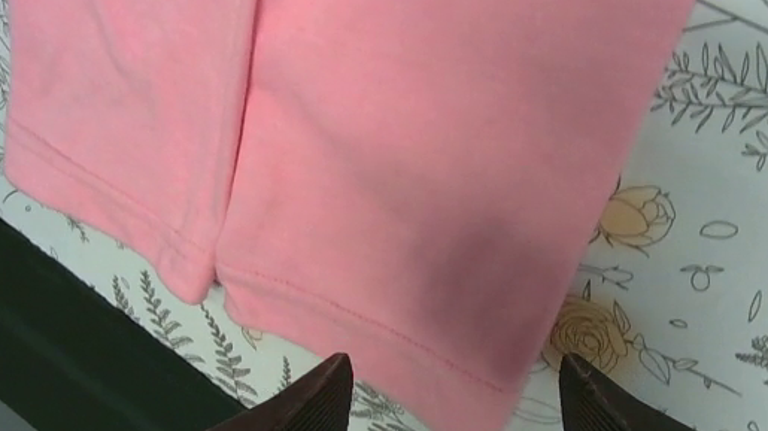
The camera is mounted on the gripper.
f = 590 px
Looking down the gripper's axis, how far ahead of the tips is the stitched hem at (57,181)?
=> About 9.6 centimeters.
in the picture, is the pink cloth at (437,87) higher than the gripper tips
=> Yes.
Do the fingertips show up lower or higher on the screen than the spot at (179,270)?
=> The fingertips are lower in the image.
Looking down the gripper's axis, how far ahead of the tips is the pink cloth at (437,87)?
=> About 6.3 centimeters.
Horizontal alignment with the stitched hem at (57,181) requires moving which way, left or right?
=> My answer: left.
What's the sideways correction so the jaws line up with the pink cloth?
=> 0.5 centimeters left, more or less.
